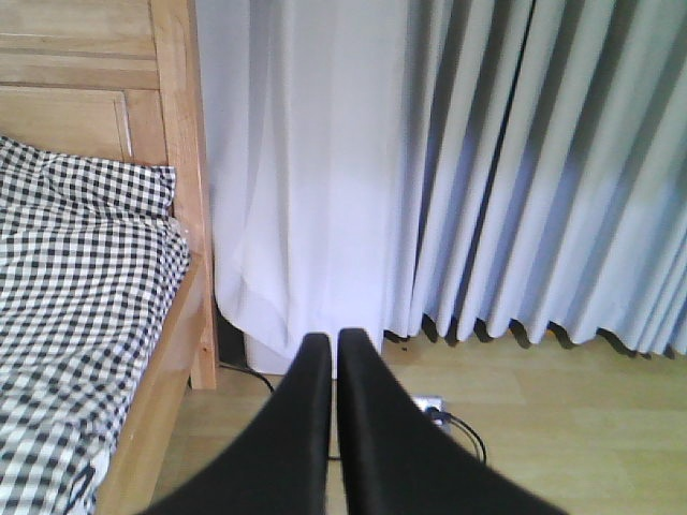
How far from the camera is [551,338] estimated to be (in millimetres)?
1602

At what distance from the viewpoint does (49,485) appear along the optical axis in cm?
50.7

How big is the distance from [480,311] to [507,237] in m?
0.258

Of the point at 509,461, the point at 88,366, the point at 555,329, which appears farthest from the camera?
the point at 555,329

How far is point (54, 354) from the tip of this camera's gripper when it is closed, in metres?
0.667

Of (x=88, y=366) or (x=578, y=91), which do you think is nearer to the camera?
(x=88, y=366)

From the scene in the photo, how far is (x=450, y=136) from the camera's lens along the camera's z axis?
1215 millimetres

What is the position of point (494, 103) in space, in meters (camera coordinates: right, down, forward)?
(0.359, -0.293, 1.186)

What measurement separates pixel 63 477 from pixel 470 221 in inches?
41.33

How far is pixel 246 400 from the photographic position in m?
1.321

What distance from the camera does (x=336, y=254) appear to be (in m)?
1.217

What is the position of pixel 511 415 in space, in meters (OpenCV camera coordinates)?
(0.446, 0.450, 1.335)

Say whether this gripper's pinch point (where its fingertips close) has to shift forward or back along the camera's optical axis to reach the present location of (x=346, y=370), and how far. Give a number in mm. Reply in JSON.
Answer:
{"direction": "back", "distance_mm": 21}

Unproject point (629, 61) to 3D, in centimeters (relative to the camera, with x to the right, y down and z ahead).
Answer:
(63.6, -37.3, 114.7)

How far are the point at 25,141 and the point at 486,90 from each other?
0.963 metres

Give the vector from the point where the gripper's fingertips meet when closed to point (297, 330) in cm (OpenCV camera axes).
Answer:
(-8.1, 19.3, 111.9)

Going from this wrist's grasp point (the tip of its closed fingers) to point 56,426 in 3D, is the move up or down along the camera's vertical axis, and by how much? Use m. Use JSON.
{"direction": "down", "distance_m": 0.166}

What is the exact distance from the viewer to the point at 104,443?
59.7 cm

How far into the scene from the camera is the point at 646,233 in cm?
139.2

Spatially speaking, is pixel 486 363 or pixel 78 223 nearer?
pixel 78 223

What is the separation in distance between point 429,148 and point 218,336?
2.292 feet

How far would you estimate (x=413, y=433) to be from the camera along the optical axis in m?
0.077

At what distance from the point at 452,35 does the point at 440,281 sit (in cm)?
65.0

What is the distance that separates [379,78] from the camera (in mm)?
1067

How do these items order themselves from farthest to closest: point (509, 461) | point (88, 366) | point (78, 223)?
point (509, 461) > point (78, 223) > point (88, 366)

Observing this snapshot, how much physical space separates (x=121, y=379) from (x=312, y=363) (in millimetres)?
664

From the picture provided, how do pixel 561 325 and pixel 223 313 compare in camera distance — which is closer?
pixel 223 313
